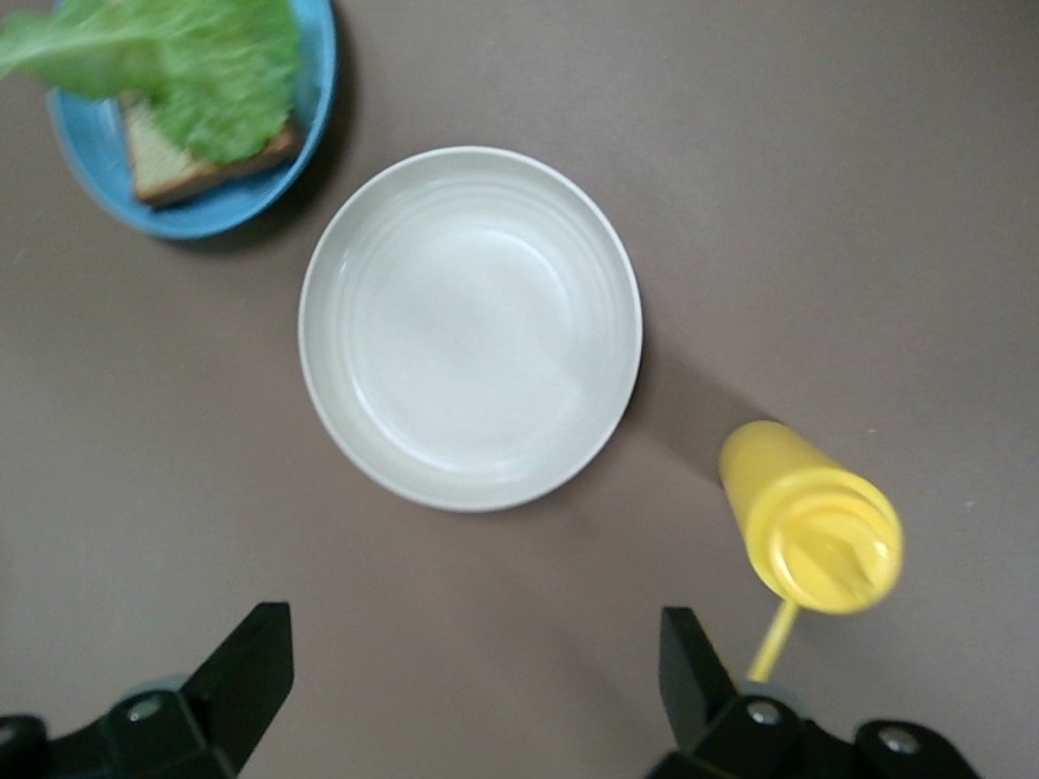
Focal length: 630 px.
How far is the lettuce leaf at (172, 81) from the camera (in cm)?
36.3
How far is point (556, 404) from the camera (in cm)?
35.3
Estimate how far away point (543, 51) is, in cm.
34.7
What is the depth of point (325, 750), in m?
0.416
